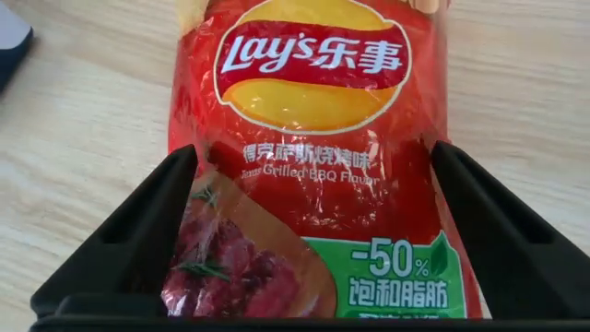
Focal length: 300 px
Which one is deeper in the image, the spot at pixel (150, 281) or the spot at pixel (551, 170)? spot at pixel (551, 170)
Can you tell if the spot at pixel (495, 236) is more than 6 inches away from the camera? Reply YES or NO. NO
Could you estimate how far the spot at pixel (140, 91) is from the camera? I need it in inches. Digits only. 8.5
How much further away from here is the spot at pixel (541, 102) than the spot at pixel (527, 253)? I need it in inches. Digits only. 4.6
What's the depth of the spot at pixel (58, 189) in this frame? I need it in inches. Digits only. 7.5
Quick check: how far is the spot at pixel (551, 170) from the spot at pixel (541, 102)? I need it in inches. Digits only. 1.8
